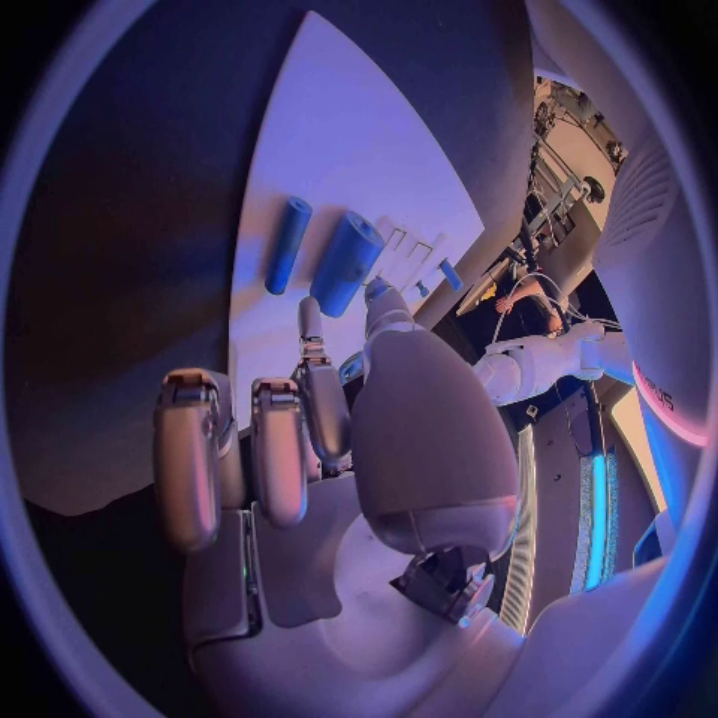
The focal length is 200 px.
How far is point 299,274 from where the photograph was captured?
141 mm

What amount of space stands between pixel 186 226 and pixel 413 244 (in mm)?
172

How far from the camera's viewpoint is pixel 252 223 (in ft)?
0.29

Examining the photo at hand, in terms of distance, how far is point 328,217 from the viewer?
0.12 m

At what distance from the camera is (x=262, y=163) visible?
2.76 inches

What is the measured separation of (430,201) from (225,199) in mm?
167

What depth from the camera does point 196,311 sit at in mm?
108

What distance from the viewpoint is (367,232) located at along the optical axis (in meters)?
0.12

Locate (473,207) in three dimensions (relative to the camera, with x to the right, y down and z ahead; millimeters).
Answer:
(160, -161, 212)

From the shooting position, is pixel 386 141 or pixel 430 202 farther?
pixel 430 202

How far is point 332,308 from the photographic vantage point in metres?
0.14

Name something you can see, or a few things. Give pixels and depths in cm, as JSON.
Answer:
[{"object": "thinner blue rod", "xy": [287, 244], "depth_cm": 9.7}]

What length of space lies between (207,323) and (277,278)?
0.06 metres

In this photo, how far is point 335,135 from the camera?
0.08 metres

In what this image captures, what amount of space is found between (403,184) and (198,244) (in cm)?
13.9

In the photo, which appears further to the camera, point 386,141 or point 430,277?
point 430,277

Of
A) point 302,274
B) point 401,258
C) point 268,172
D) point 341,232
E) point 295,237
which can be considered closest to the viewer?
point 268,172

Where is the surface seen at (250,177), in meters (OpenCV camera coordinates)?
(-0.047, -0.067, 0.072)
